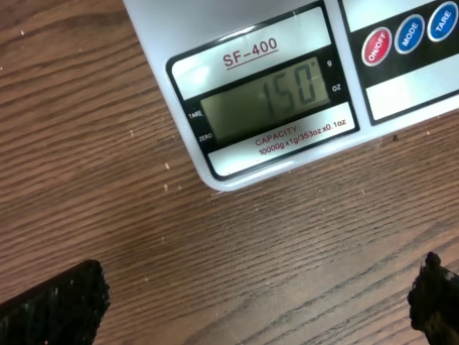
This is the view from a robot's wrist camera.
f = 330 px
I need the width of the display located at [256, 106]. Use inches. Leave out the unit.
0.8
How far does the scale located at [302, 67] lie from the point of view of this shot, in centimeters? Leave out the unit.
13.5
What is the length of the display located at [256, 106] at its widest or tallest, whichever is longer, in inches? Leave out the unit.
2.0
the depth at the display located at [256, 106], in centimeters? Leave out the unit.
13.9
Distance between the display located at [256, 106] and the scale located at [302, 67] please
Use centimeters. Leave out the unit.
2.5
